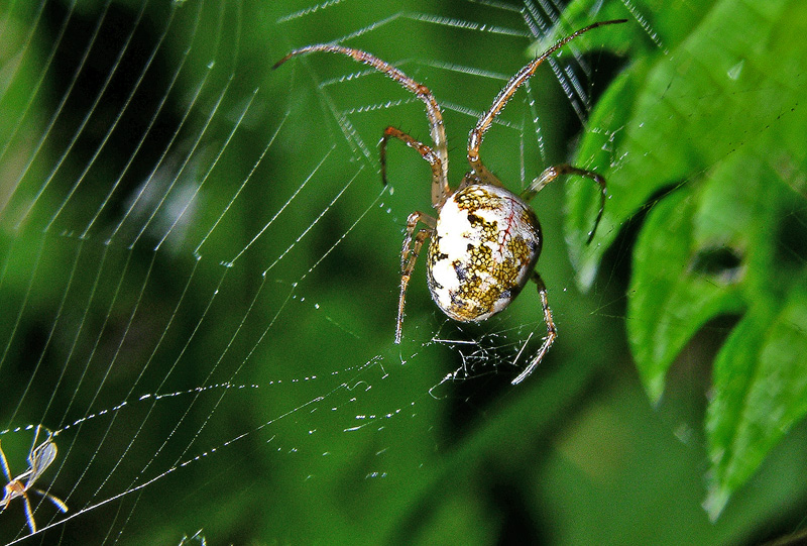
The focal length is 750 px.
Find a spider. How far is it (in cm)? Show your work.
Location: (472, 210)
Endpoints: (390, 65), (524, 376)
Apparent size = √((524 - 390)² + (376 - 65)²) = 339 px
Physical size ≈ 1.8 cm
Depth = focal length · physical size / apparent size = 750 · 1.8 / 339 = 4.0 cm
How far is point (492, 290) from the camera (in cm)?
3.9
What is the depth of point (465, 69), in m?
0.053
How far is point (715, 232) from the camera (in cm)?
3.5
